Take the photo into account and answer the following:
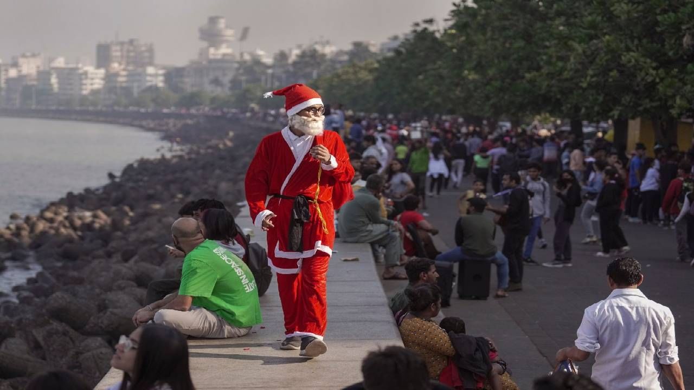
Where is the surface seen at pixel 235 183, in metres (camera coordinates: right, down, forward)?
(-4.05, -0.40, 38.78)

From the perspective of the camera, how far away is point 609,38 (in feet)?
68.1

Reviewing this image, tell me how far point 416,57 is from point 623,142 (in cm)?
2704

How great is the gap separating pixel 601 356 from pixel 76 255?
20.8m

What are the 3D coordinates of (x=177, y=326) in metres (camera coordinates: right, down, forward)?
(-1.19, 0.92, 7.46)

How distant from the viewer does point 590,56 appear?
22312mm

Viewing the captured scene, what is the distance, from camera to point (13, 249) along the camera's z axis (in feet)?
91.1

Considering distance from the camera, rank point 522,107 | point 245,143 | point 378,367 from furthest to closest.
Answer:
point 245,143, point 522,107, point 378,367

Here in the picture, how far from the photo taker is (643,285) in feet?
43.7

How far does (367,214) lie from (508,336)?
3.64 m

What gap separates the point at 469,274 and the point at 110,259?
1259 centimetres

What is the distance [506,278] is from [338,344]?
509cm

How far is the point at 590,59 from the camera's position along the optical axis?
2234 cm

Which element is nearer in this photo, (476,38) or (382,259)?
(382,259)

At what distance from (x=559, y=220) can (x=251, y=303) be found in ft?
25.4

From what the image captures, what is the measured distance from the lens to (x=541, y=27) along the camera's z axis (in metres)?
29.4

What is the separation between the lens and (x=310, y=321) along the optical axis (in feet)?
24.4

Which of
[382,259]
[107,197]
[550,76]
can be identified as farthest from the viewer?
[107,197]

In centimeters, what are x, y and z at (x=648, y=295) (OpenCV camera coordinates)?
(358, 120, 1271)

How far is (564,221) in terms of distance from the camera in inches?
579

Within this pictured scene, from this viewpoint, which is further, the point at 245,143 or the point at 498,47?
the point at 245,143

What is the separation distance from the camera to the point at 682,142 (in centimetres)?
3150

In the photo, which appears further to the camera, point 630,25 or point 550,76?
point 550,76
